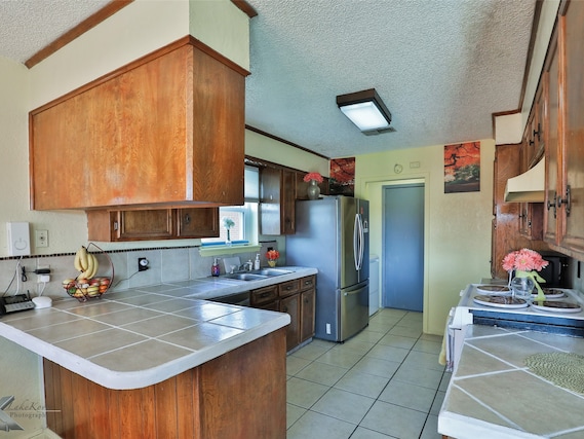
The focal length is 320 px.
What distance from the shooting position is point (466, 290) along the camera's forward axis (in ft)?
7.52

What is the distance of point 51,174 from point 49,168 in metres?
0.05

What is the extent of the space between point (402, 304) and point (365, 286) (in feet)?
4.27

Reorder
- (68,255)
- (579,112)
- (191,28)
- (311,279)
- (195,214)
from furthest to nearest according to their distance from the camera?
(311,279), (195,214), (68,255), (191,28), (579,112)

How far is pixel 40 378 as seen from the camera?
6.88 feet

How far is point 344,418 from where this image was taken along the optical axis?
231 cm

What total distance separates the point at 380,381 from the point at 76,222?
272cm

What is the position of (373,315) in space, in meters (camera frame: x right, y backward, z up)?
(1.24, -4.89, -1.46)

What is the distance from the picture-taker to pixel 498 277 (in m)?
2.75

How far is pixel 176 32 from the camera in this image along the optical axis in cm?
134

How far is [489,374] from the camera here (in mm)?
1120

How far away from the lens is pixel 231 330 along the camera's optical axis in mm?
1516

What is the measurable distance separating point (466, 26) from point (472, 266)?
10.0 ft

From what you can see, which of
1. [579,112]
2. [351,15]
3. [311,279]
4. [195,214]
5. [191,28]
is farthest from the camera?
[311,279]

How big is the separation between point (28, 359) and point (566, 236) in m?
2.83

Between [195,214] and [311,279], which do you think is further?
[311,279]

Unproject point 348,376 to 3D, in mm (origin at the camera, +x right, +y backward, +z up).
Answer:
(520, -2941, -1436)

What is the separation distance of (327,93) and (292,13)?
983 millimetres

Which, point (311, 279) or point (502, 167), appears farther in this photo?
point (311, 279)

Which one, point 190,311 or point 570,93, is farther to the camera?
point 190,311

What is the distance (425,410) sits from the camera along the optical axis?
237 cm

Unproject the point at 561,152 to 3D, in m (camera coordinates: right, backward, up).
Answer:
(0.91, -1.05, 0.22)

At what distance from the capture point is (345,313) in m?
3.80
